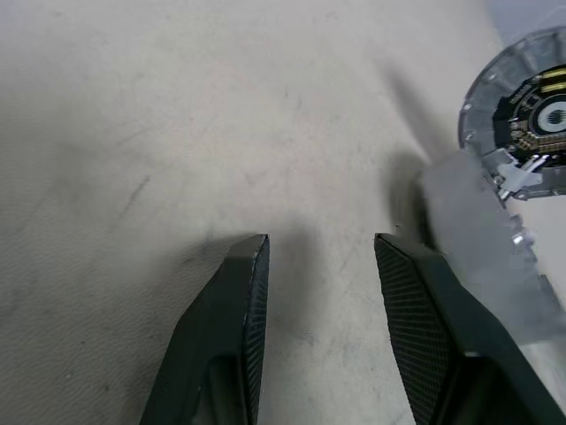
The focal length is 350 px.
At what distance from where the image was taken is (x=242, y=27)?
0.158 metres

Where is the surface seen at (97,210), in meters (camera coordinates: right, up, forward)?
(-0.049, 0.001, 0.092)

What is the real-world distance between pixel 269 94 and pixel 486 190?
0.101m

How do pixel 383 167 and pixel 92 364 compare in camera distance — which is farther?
pixel 383 167

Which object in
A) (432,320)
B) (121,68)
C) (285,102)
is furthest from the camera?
(285,102)

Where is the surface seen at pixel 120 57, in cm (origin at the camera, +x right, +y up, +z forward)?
(-5.4, 5.3, 11.5)

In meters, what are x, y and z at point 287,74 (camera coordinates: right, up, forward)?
(0.002, 0.066, 0.163)

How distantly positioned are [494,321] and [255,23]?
6.28 inches

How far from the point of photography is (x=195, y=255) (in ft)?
0.337

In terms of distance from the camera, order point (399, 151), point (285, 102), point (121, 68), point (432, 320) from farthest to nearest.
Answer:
point (399, 151) → point (285, 102) → point (121, 68) → point (432, 320)

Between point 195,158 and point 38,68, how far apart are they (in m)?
0.050

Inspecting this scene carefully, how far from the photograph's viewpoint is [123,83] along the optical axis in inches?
4.40

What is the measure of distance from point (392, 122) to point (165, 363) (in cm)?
18.8

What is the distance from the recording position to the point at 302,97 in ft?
0.534

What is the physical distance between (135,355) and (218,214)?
48 millimetres

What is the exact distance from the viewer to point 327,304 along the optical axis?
0.122 meters

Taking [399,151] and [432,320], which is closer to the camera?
[432,320]

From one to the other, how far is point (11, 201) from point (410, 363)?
0.100 m

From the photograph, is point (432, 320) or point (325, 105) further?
point (325, 105)

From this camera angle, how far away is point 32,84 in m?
0.095

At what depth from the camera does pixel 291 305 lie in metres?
0.113

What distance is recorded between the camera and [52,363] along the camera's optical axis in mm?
73

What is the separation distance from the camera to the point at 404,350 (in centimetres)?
8.1
